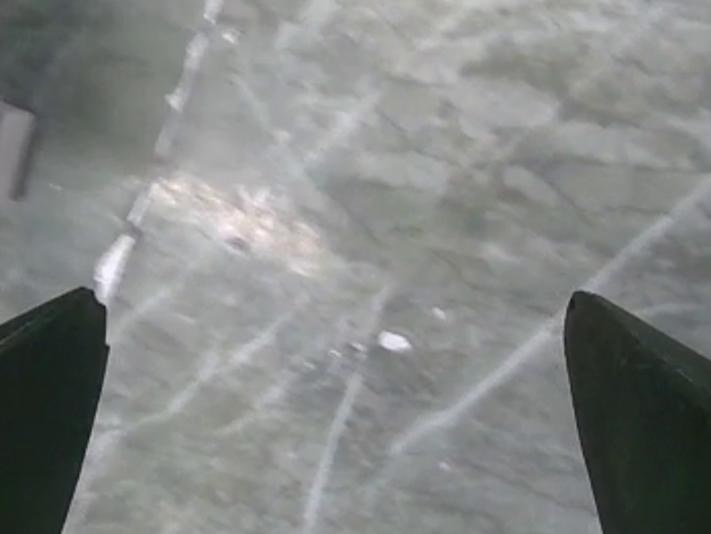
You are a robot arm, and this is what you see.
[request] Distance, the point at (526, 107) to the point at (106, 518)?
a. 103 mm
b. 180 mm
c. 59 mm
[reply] b
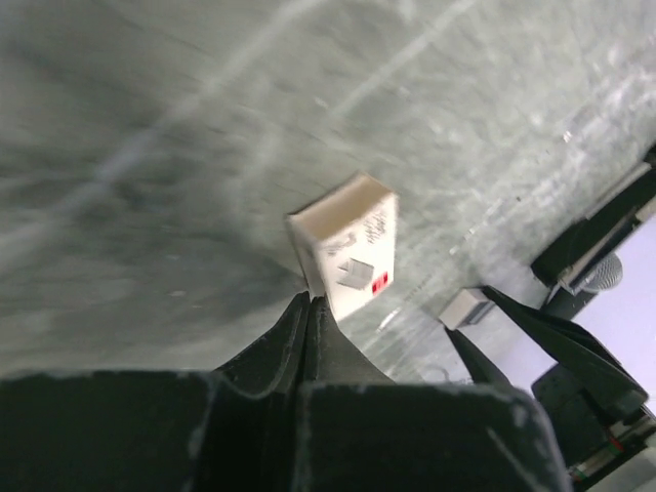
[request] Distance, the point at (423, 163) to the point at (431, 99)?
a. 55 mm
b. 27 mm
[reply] b
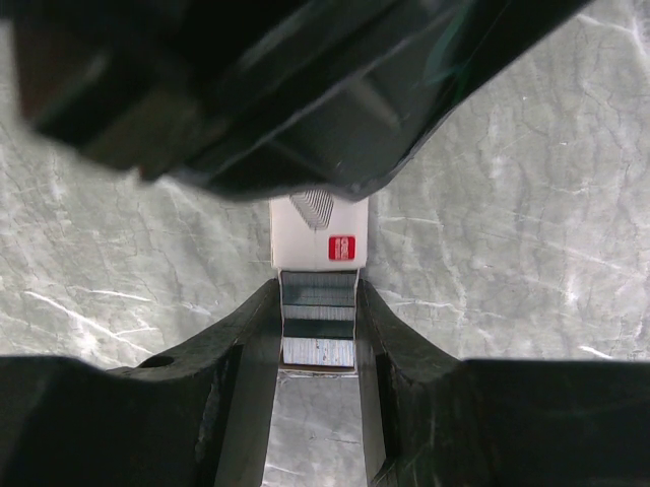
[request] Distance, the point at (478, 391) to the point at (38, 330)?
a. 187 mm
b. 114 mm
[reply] a
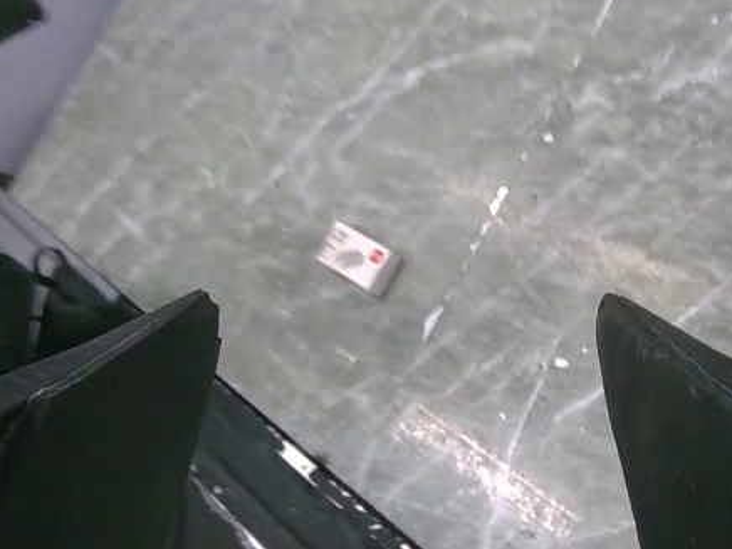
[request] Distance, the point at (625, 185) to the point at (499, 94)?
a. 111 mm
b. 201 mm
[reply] a
